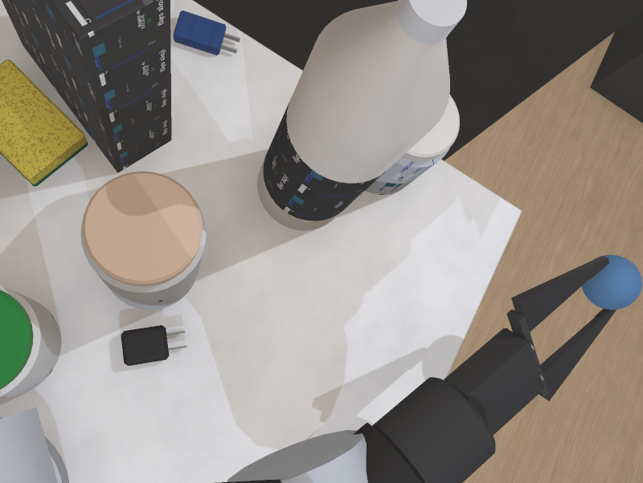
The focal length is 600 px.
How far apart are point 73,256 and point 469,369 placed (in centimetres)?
34.1

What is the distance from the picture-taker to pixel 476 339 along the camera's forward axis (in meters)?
1.554

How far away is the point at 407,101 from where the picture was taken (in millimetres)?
325

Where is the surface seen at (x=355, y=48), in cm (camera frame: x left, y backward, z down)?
(-1.8, -31.8, -10.3)

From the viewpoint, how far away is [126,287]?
1.283 ft

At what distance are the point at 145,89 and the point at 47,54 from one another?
0.091 metres

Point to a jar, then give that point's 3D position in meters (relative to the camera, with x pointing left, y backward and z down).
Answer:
[144, 238], at (0.114, -0.382, -0.002)

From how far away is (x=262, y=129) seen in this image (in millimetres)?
579

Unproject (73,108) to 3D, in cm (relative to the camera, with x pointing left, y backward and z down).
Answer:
(21.4, -51.5, -11.5)

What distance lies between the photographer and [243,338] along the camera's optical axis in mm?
535

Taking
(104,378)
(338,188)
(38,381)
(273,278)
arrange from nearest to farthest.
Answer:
(338,188)
(38,381)
(104,378)
(273,278)

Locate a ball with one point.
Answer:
(614, 284)

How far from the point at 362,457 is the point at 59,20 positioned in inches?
12.39

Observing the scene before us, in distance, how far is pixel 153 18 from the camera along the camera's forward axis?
0.348 meters

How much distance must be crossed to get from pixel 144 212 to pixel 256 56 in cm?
27.0

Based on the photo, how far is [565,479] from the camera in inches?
60.46

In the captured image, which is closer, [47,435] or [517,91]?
[47,435]

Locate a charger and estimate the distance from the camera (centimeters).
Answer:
(146, 344), 49.9 centimeters

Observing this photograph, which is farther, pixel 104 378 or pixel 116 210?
pixel 104 378

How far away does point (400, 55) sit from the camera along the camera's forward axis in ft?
0.995
